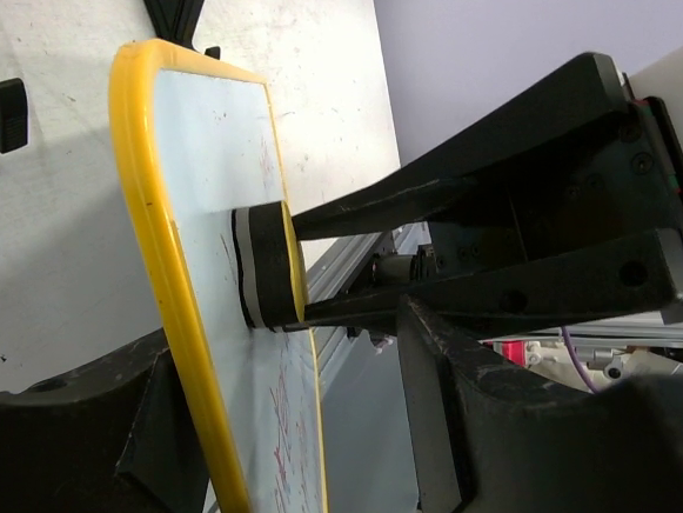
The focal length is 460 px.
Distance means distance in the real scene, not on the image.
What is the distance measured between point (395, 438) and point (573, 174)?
67.1 cm

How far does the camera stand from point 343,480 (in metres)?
0.56

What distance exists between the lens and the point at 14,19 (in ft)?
0.72

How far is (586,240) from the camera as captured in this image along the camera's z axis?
0.500ft

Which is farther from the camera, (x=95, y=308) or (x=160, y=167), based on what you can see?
(x=95, y=308)

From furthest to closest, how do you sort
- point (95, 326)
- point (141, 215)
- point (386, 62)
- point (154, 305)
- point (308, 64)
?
point (386, 62)
point (308, 64)
point (154, 305)
point (95, 326)
point (141, 215)

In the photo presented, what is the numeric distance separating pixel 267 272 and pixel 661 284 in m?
0.11

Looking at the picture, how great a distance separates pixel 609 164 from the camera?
0.14 metres

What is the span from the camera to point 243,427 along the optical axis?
0.11 meters

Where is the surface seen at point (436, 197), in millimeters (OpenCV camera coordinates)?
(34, -21, 167)

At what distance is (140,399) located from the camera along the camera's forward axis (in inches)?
2.96

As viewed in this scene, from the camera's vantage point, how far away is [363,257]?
61.2 centimetres

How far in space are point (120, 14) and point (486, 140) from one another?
248mm

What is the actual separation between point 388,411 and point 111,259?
548mm

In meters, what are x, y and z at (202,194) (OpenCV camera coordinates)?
(-0.035, -0.016, 0.116)

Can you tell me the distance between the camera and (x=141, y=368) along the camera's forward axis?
8.4cm

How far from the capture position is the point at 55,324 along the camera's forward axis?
23.5cm

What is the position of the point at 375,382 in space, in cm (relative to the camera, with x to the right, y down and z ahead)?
(4.9, 18.2, 66.6)

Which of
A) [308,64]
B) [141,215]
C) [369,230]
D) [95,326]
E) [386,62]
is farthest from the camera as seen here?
[386,62]

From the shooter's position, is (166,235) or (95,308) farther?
(95,308)

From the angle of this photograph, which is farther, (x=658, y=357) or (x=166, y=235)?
(x=658, y=357)

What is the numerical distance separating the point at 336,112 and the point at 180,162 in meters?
0.49

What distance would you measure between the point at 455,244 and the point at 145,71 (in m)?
0.14
